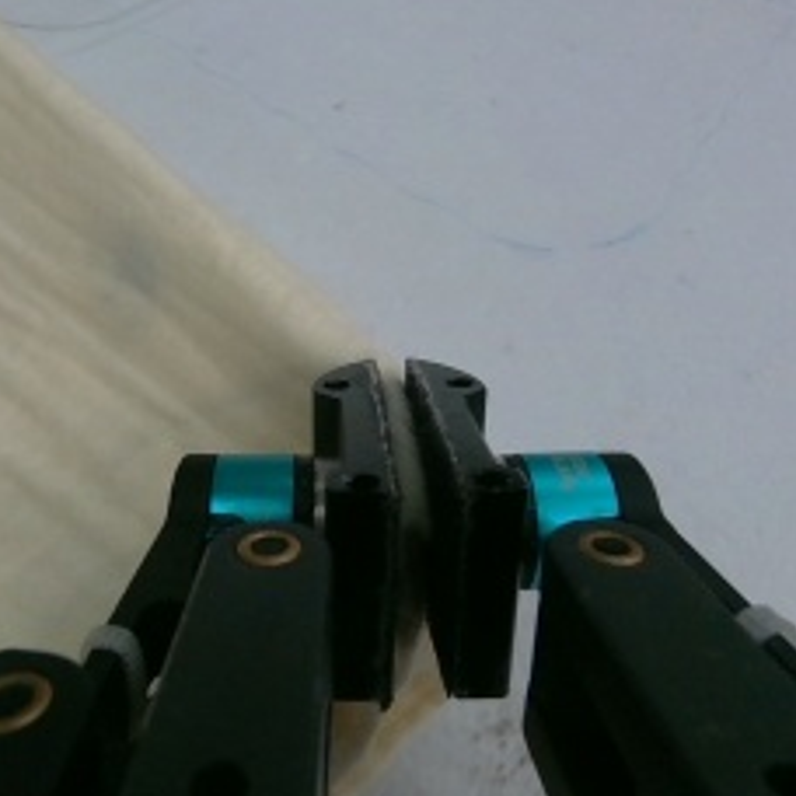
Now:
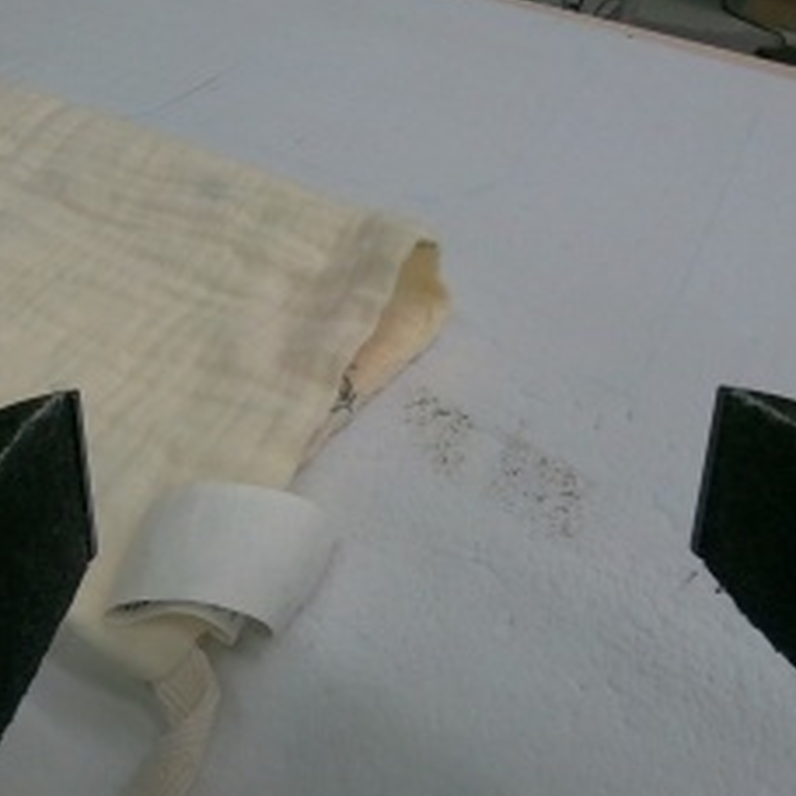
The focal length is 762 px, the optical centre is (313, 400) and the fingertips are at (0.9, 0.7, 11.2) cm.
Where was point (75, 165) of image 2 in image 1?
out of view
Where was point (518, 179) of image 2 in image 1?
[675, 222]
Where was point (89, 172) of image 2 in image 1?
out of view
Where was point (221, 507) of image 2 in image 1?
out of view
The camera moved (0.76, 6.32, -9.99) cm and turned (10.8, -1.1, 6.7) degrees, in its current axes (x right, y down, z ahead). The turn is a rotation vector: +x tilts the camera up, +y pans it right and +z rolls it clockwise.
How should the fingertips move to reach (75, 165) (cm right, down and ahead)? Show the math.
Match in image 1: out of view, so can't triangulate
Depth ≈ 24.2 cm
Right of the camera = (x - centre x) * depth / focal length = (75 - 313) * 24.2 / 762 = -7.6 cm
Down from the camera = (y - centre y) * depth / focal length = (165 - 400) * 24.2 / 762 = -7.5 cm
Offset = (right, down, depth) - fingertips = (-7.6, -7.5, 24.2) - (0.9, 0.7, 11.2) = (-8.5, -8.2, 13.0) cm
Between the fingers? no
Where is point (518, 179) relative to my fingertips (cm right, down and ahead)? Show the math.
Match in image 1: (675, 222)
Lens distortion: small
With the camera's turn undone = (675, 222) rotated by (-10.8, 1.1, -6.7) degrees = (667, 327)
Parallax in x = 667 - 518 = 149 px
Pixels from centre = 667 - 313 = 354 px
Depth = (focal length * move right - pixels from centre * move ahead) / parallax = (762 * 0.76 - 354 * (-9.99)) / 149 = (579.12 - (-3536.46)) / 149 = 4115.58 / 149 = 27.6 cm
Right of the camera = (x - centre x) * depth / focal length = (518 - 313) * 27.6 / 762 = 7.4 cm
Down from the camera = (y - centre y) * depth / focal length = (179 - 400) * 27.6 / 762 = -8.0 cm
Offset = (right, down, depth) - fingertips = (7.4, -8.0, 27.6) - (0.9, 0.7, 11.2) = (6.5, -8.7, 16.4) cm
Between the fingers? no
